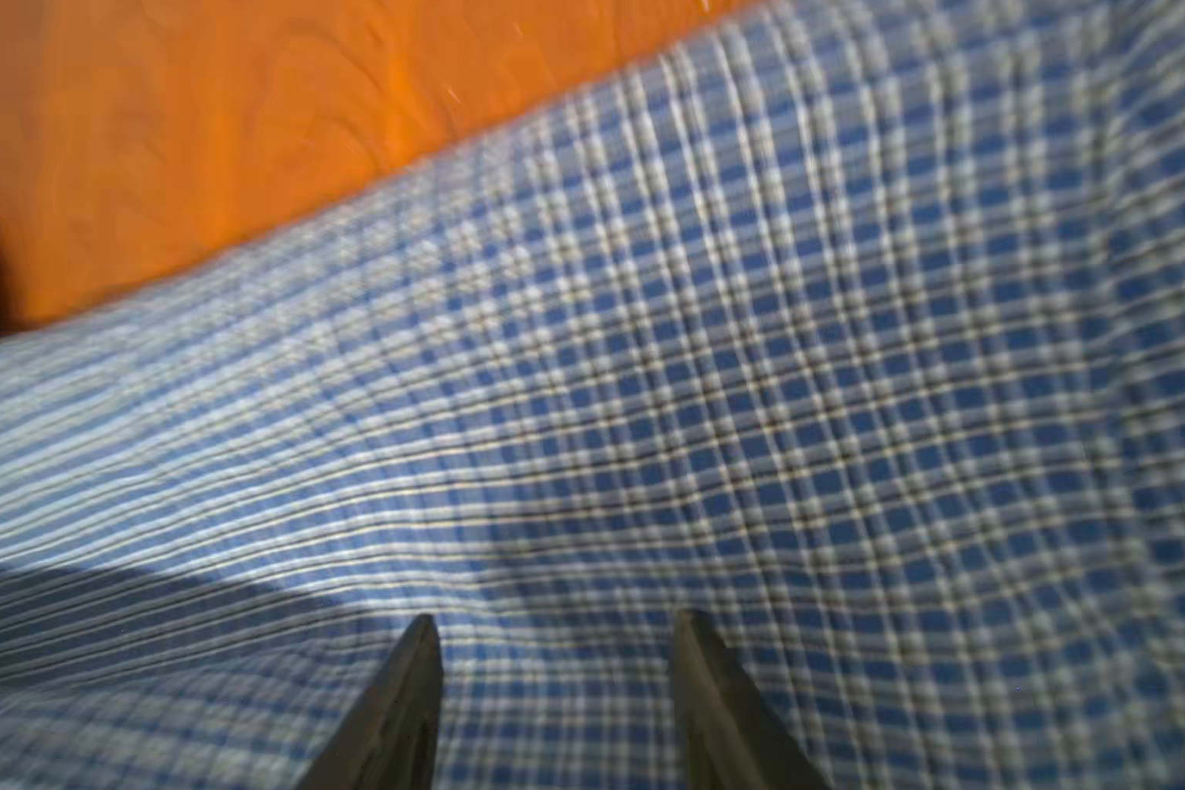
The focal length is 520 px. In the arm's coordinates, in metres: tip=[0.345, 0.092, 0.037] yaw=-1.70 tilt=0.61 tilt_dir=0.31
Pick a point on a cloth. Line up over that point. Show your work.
Cloth: at (816, 342)
Going straight down, the gripper lands at: (590, 596)
Offset right in the picture ≈ 0.047 m
Offset up in the picture ≈ 0.051 m
Picture right, in the arm's axes = (cos(yaw), sin(yaw)) = (cos(-1.70), sin(-1.70)) = (-0.129, -0.992)
Picture up, in the arm's axes = (-sin(yaw), cos(yaw)) = (0.992, -0.129)
Move = offset right · picture right + offset up · picture up = 0.047 · (-0.129, -0.992) + 0.051 · (0.992, -0.129) = (0.045, -0.053) m
New position = tip + move = (0.345, 0.092) + (0.045, -0.053) = (0.390, 0.039) m
Distance to move = √(0.045² + (-0.053)²) = 0.070 m
Lined up to begin with (within 0.02 m)? 0.070 ≥ 0.02, so no
